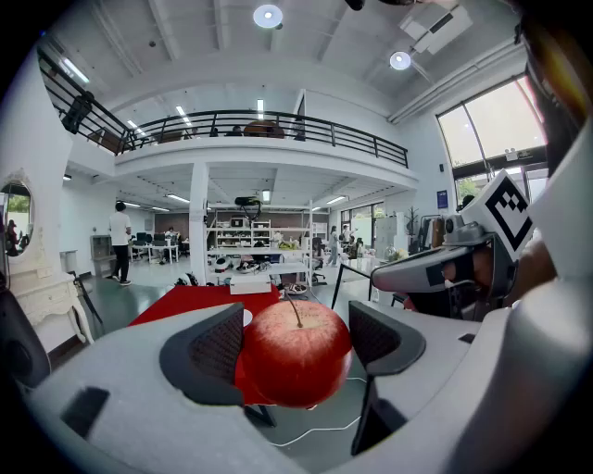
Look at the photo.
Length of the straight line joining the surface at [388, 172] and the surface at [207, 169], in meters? 4.117 meters
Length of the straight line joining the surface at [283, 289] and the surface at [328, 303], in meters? 0.769 meters
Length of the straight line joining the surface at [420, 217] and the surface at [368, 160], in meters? 2.259 meters
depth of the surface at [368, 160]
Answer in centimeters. 277.2 centimeters
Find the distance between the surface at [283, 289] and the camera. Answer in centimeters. 227.5 centimeters
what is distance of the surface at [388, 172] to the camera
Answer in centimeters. 300.0 centimeters
